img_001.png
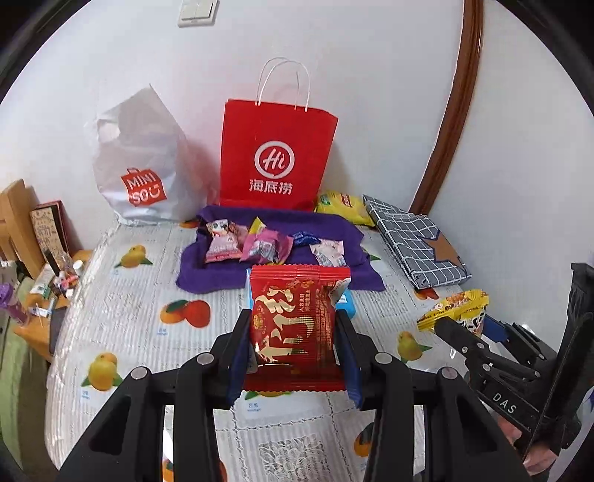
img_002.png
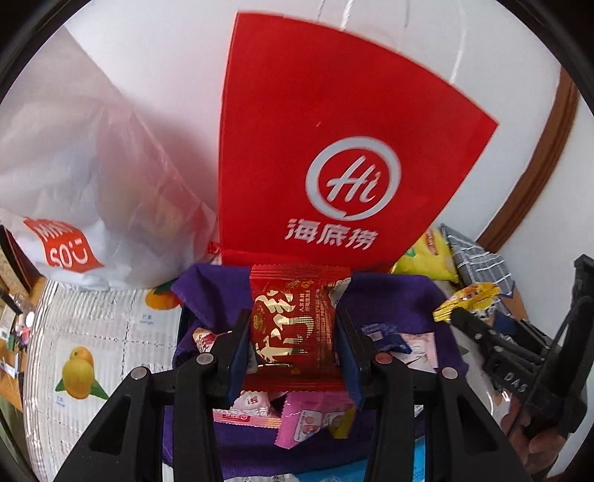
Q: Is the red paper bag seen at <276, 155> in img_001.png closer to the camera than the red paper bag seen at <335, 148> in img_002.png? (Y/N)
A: N
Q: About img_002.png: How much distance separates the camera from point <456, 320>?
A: 15.6cm
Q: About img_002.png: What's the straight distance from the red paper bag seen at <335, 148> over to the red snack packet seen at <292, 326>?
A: 13.1cm
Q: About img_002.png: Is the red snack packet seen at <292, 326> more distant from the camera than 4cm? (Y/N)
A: Y
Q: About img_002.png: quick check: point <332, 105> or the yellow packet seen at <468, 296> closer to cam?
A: Point <332, 105>
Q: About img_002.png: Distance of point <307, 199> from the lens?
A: 19.4cm
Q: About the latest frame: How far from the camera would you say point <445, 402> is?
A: 4.8cm
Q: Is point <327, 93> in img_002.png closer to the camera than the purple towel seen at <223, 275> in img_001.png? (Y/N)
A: Y
